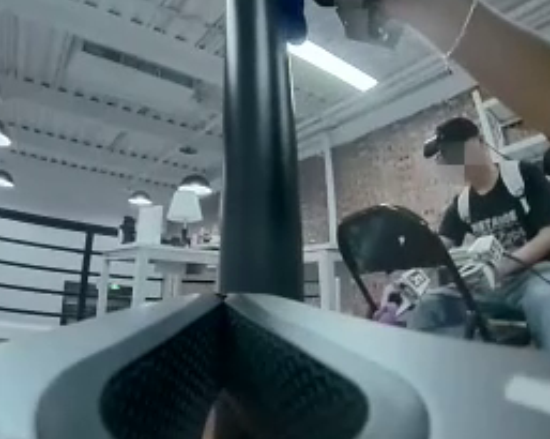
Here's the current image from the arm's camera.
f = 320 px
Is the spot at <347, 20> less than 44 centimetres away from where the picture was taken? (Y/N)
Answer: Y
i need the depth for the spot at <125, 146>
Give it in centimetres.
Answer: about 557.5 centimetres
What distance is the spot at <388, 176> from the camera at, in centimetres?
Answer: about 378.5 centimetres
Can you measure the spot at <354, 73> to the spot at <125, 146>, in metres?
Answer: about 4.534 metres
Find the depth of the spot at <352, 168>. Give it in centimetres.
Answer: about 413.9 centimetres
